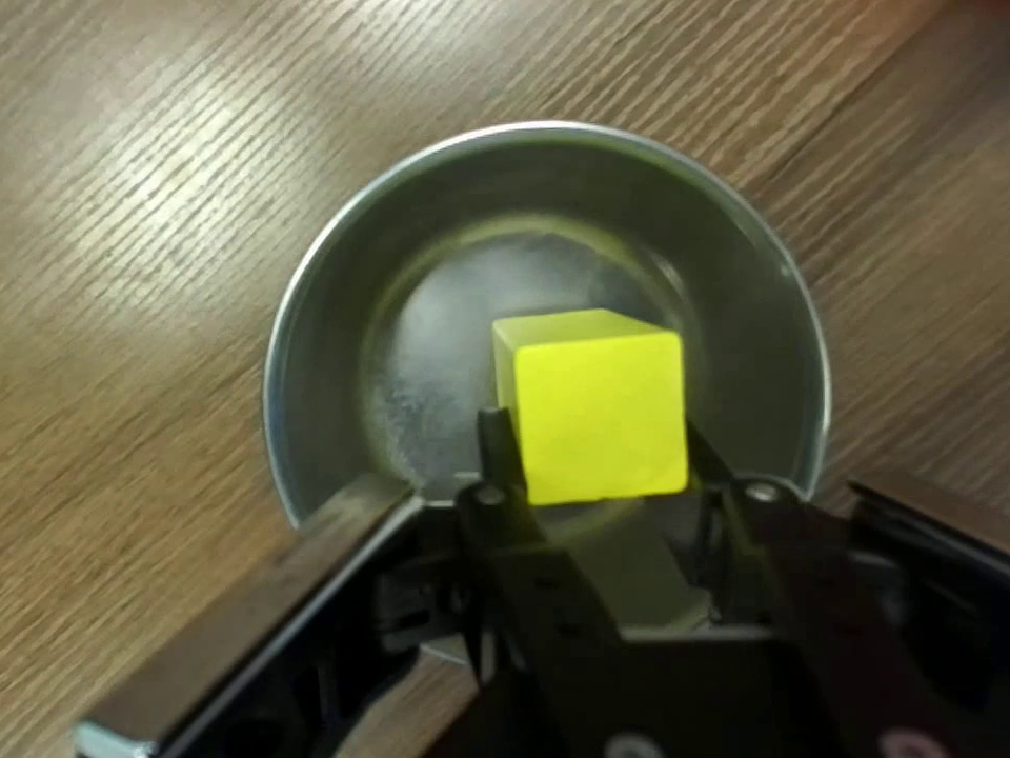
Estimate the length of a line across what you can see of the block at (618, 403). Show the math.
Real span: about 3.3 cm
Edges: (509, 413), (685, 398)
Span in the image = sqrt((685 - 509)^2 + (413 - 398)^2) = 177 px
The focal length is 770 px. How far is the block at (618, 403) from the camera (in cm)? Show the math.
Depth = focal length * real span / span in the image = 770 * 3.3 / 177 = 14.4 cm
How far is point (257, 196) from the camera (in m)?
0.212
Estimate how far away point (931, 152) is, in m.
0.204
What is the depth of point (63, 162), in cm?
21.3
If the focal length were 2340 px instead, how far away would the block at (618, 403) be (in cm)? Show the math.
Depth = focal length * real span / span in the image = 2340 * 3.3 / 177 = 43.6 cm
